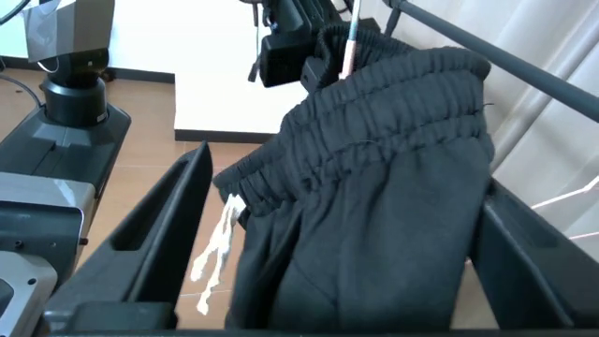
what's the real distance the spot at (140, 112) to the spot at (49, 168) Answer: I get 185.9cm.
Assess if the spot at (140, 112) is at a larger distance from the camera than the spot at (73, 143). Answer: Yes
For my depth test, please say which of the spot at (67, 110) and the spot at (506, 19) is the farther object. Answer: The spot at (506, 19) lies farther out.
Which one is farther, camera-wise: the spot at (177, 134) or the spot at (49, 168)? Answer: The spot at (177, 134) lies farther out.
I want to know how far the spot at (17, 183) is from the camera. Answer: Depth: 42.0cm.
